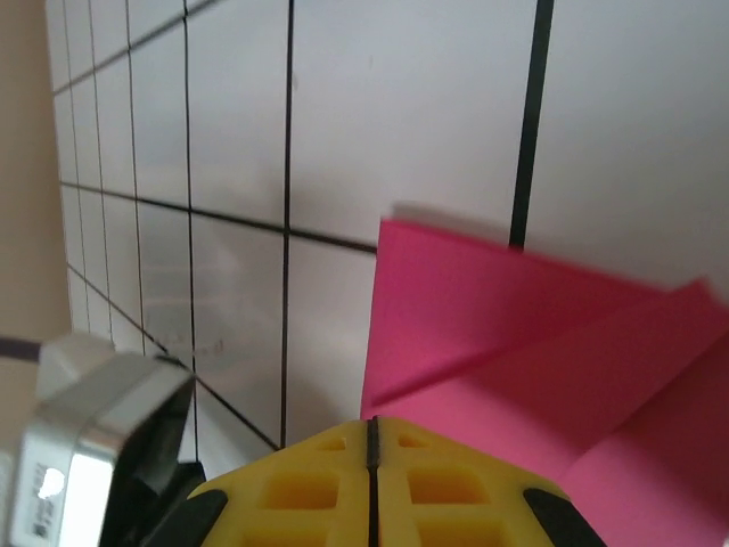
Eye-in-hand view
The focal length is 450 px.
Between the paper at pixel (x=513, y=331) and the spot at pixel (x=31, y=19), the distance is 67.5 cm.
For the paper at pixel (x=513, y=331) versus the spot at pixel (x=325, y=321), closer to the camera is the paper at pixel (x=513, y=331).
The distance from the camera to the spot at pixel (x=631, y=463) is 9.0 cm.
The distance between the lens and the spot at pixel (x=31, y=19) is 52.4 cm.
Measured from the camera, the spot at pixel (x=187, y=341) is 27.5 cm away.
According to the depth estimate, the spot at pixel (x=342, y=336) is 16.0 cm from the camera.
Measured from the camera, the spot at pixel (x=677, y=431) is 8.4 cm away.
